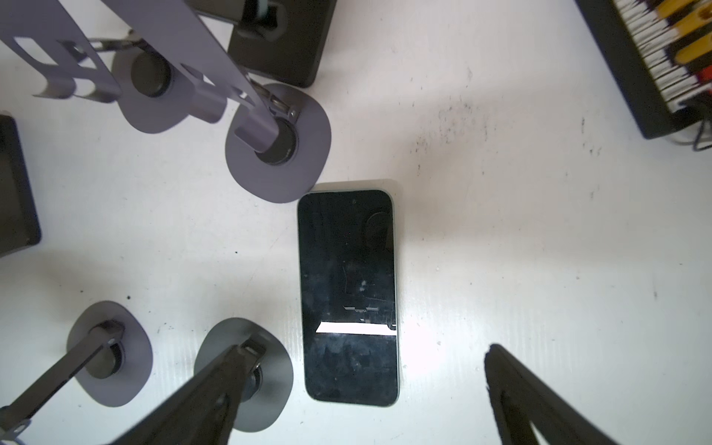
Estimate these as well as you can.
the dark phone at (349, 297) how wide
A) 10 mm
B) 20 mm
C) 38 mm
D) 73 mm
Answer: D)
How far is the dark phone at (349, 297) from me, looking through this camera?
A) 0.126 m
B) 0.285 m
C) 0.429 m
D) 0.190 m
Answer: D)
